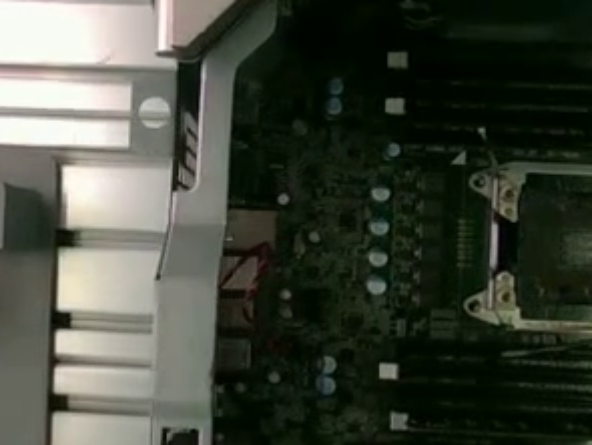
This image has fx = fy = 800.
| viewer distance to the point at [157, 317] | 8.2 in |
| Euclidean distance the point at [229, 431] to the point at [157, 317] | 6.0 in |
| the point at [506, 371] camera distance | 14.0 in |
| the point at [73, 371] depth (from camera) | 14.8 in |
| range to the point at [448, 391] | 14.0 in |
